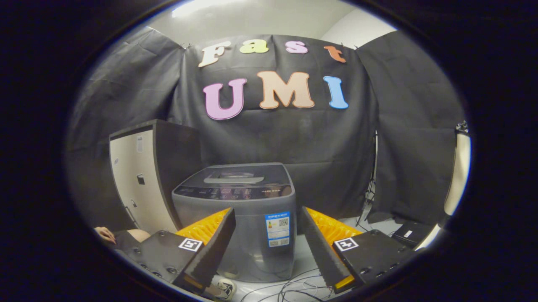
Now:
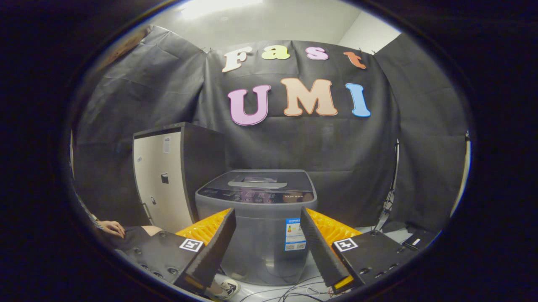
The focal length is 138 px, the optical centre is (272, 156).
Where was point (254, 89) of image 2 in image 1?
[229, 82]
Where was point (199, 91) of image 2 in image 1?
[174, 87]
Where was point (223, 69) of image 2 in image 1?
[200, 64]
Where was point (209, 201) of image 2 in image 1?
[186, 201]
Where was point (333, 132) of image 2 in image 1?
[310, 124]
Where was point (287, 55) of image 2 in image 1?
[266, 49]
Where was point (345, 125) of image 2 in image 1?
[322, 117]
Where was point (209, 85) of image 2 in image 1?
[184, 80]
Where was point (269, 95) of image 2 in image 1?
[245, 89]
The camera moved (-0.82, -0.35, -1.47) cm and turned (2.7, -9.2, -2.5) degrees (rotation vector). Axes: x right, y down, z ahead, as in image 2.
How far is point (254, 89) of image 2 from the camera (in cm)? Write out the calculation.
Same point in image 1: (229, 82)
Lens distortion: too large to triangulate
Depth by eye ≈ 78.3 cm
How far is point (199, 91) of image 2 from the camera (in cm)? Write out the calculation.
Same point in image 1: (174, 87)
Lens distortion: too large to triangulate
Depth by eye ≈ 80.9 cm
